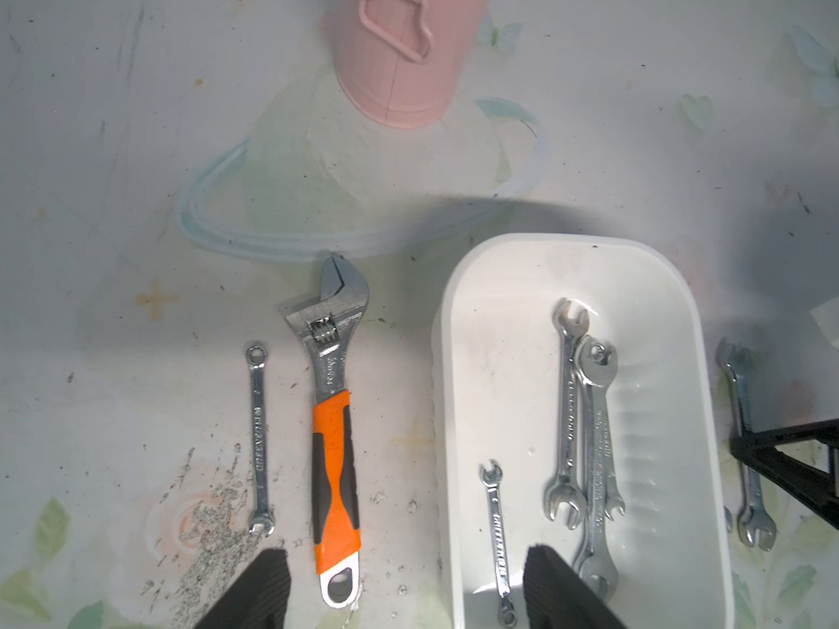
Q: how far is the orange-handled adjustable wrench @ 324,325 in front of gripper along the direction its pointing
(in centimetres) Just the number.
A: 15.1
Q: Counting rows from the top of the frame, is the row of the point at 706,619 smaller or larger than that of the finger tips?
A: Larger.
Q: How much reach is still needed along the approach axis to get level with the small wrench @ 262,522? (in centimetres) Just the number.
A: 9.0
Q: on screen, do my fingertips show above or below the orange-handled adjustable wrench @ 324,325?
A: Below.
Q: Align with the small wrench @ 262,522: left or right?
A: left
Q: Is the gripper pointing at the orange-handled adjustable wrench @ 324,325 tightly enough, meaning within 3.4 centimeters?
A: No.
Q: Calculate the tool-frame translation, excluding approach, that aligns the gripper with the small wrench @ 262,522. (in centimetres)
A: 8.8 left; 10.7 down
